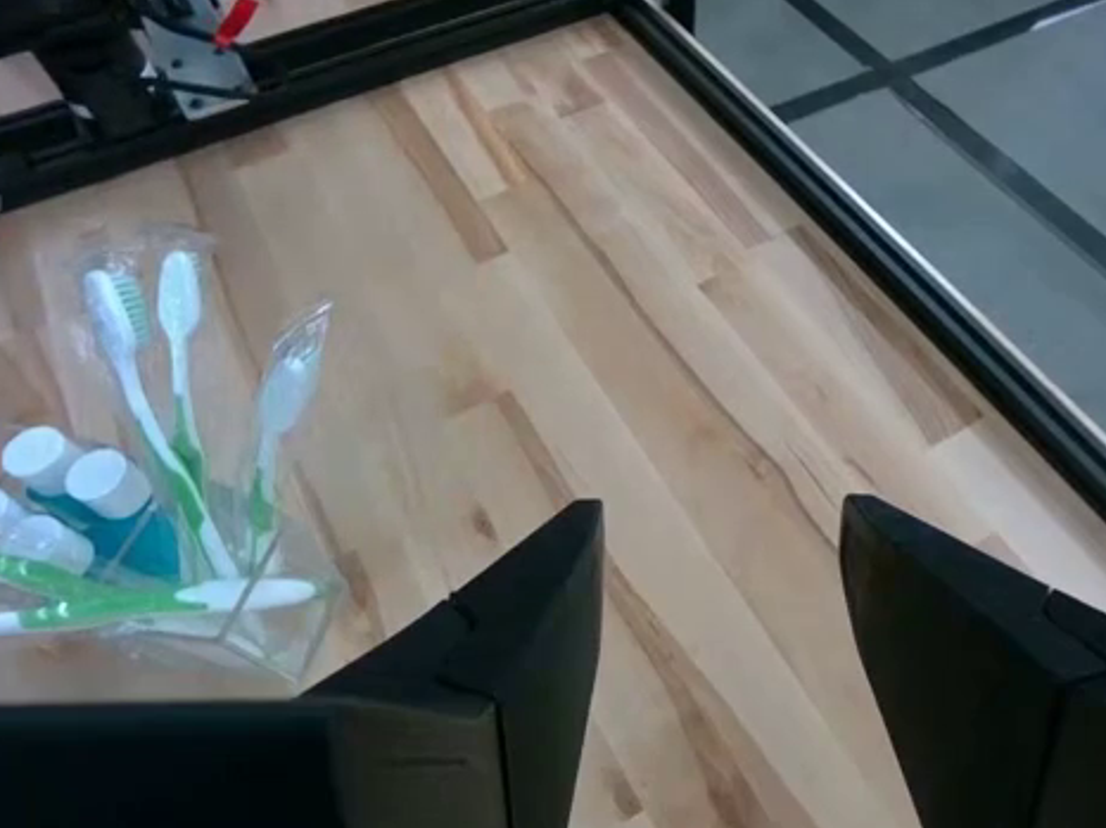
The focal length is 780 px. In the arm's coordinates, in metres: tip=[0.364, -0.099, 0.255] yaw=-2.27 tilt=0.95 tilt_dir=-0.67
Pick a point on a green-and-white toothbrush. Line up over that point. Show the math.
Green-and-white toothbrush: pixel (179, 293)
Going straight down, the gripper lands at: (708, 799)
Offset right in the picture ≈ -0.191 m
Offset up in the picture ≈ 0.145 m
Picture right, in the arm's axes = (cos(yaw), sin(yaw)) = (cos(-2.27), sin(-2.27)) = (-0.644, -0.765)
Picture up, in the arm's axes = (-sin(yaw), cos(yaw)) = (0.765, -0.644)
Move = offset right × picture right + offset up × picture up = -0.191 × (-0.644, -0.765) + 0.145 × (0.765, -0.644) = (0.234, 0.053) m
Target = tip + move = (0.364, -0.099) + (0.234, 0.053) = (0.598, -0.046) m
Length of the move = √(0.234² + 0.053²) = 0.240 m
Lined up before the move (within 0.02 m)? 0.240 ≥ 0.02, so no
